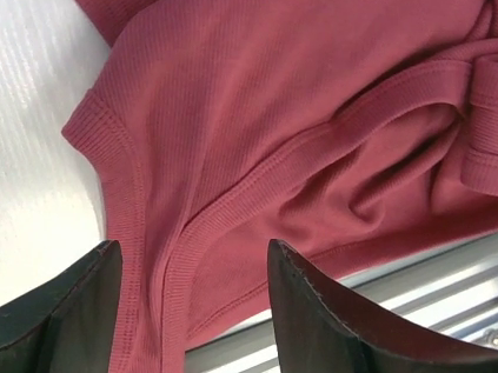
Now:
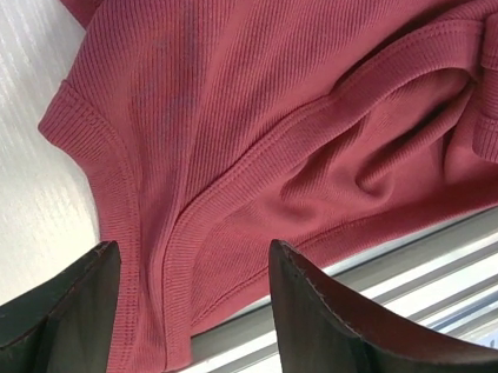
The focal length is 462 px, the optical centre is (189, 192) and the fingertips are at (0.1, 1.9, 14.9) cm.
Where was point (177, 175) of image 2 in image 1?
[186, 188]
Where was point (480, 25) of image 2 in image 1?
[469, 66]
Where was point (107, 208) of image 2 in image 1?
[117, 216]
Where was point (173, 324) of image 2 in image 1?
[170, 335]
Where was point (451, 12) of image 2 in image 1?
[443, 53]
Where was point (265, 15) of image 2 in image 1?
[278, 44]
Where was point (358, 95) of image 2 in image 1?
[357, 124]
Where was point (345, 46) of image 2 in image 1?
[347, 77]
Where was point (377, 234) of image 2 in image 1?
[366, 259]
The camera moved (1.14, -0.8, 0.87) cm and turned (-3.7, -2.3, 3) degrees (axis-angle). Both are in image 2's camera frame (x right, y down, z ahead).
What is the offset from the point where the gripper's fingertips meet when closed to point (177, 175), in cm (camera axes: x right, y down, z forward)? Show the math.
In image 1: (186, 188)
Lens distortion: small
With the camera's turn undone = (186, 188) rotated by (3.7, 2.3, -3) degrees = (204, 158)
Parallax in x = 204 - 177 = 27 px
Pixels from centre = 204 - 189 = 15 px
Depth = (focal length × move right - pixels from centre × move ahead) / parallax = (462 × 1.14 - 15 × 0.87) / 27 = (526.68 - 13.05) / 27 = 513.63 / 27 = 19.0 cm
Right of the camera = (x - centre x) × depth / focal length = (177 - 189) × 19.0 / 462 = -0.5 cm
Down from the camera = (y - centre y) × depth / focal length = (175 - 192) × 19.0 / 462 = -0.7 cm
Offset = (right, down, depth) - fingertips = (-0.5, -0.7, 19.0) - (0.1, 1.9, 14.9) = (-0.6, -2.6, 4.1) cm
Between the fingers? no
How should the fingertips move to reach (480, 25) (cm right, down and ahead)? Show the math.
In image 1: (469, 66)
Lens distortion: small
With the camera's turn undone = (469, 66) rotated by (3.7, 2.3, -3) degrees = (493, 14)
Parallax in x = 493 - 480 = 13 px
Pixels from centre = 493 - 189 = 304 px
Depth = (focal length × move right - pixels from centre × move ahead) / parallax = (462 × 1.14 - 304 × 0.87) / 13 = (526.68 - 264.48) / 13 = 262.2 / 13 = 20.2 cm
Right of the camera ≈ 12.9 cm
Down from the camera ≈ -7.4 cm
Offset = (right, down, depth) - fingertips = (12.9, -7.4, 20.2) - (0.1, 1.9, 14.9) = (12.8, -9.3, 5.3) cm
Between the fingers? no
